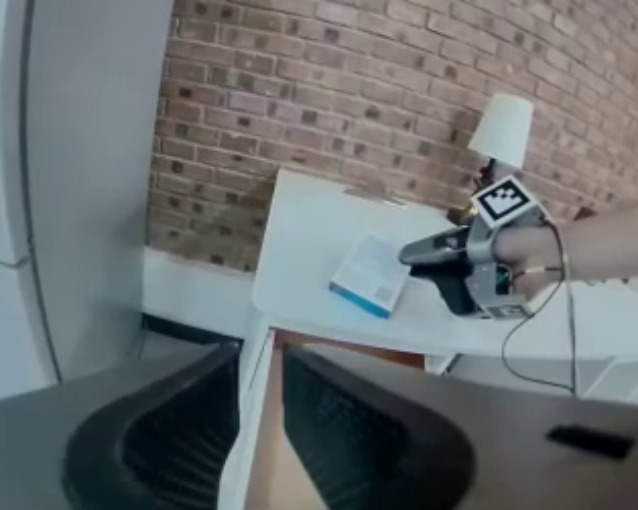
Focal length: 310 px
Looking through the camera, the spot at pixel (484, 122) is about 76.7 centimetres away.
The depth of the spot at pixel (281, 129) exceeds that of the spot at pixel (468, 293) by 41.9 centimetres.
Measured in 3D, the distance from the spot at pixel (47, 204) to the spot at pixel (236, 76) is 60.4 centimetres.
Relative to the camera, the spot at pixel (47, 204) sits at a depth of 35.8 centimetres.
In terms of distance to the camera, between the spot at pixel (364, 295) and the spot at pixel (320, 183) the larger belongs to the spot at pixel (320, 183).
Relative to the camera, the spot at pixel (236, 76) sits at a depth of 72.7 centimetres.
